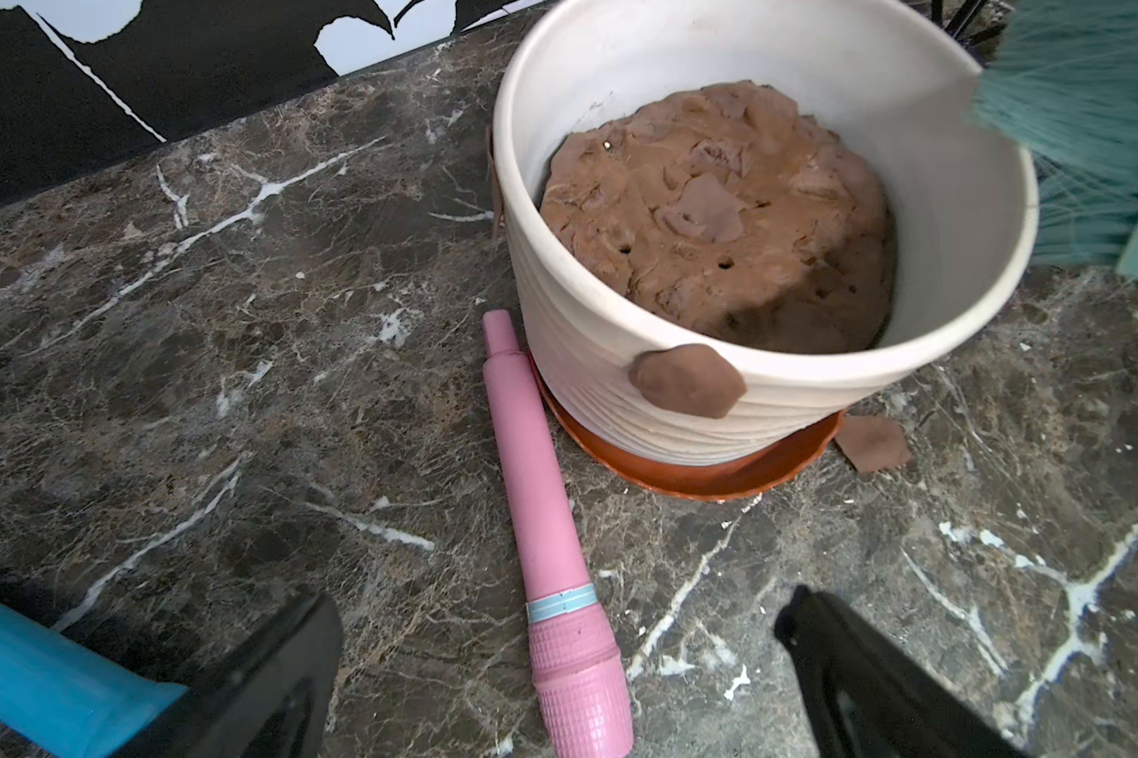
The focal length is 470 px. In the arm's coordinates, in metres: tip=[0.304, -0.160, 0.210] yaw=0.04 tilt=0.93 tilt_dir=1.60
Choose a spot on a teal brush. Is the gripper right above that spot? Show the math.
Teal brush: pixel (1115, 81)
Spot straight below the gripper: (558, 601)
Error right in the image ≈ 0.192 m
Error up in the image ≈ 0.151 m
Image right, in the arm's axes = (cos(yaw), sin(yaw)) = (cos(0.04), sin(0.04)) = (0.999, 0.040)
Image up, in the arm's axes = (-sin(yaw), cos(yaw)) = (-0.040, 0.999)
Move = error right * image right + error up * image up = 0.192 * (0.999, 0.040) + 0.151 * (-0.040, 0.999) = (0.186, 0.159) m
Goal = tip + move = (0.304, -0.160) + (0.186, 0.159) = (0.490, -0.001) m
Distance to move = sqrt(0.186^2 + 0.159^2) = 0.245 m
Lined up (within 0.02 m)? 0.245 >= 0.02, so no
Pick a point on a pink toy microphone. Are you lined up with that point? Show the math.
Pink toy microphone: pixel (576, 655)
Spot straight below the gripper: (558, 601)
Error right in the image ≈ 0.009 m
Error up in the image ≈ -0.021 m
Image right, in the arm's axes = (cos(yaw), sin(yaw)) = (cos(0.04), sin(0.04)) = (0.999, 0.040)
Image up, in the arm's axes = (-sin(yaw), cos(yaw)) = (-0.040, 0.999)
Move = error right * image right + error up * image up = 0.009 * (0.999, 0.040) + (-0.021) * (-0.040, 0.999) = (0.010, -0.021) m
Goal = tip + move = (0.304, -0.160) + (0.010, -0.021) = (0.314, -0.181) m
Distance to move = sqrt(0.010^2 + (-0.021)^2) = 0.023 m
Lined up (within 0.02 m)? 0.023 >= 0.02, so no
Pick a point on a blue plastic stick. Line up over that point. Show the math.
Blue plastic stick: pixel (79, 704)
Spot straight below the gripper: (558, 601)
Error right in the image ≈ -0.221 m
Error up in the image ≈ -0.040 m
Image right, in the arm's axes = (cos(yaw), sin(yaw)) = (cos(0.04), sin(0.04)) = (0.999, 0.040)
Image up, in the arm's axes = (-sin(yaw), cos(yaw)) = (-0.040, 0.999)
Move = error right * image right + error up * image up = -0.221 * (0.999, 0.040) + (-0.040) * (-0.040, 0.999) = (-0.219, -0.049) m
Goal = tip + move = (0.304, -0.160) + (-0.219, -0.049) = (0.085, -0.209) m
Distance to move = sqrt((-0.219)^2 + (-0.049)^2) = 0.224 m
Lined up before moving (within 0.02 m)? 0.224 >= 0.02, so no
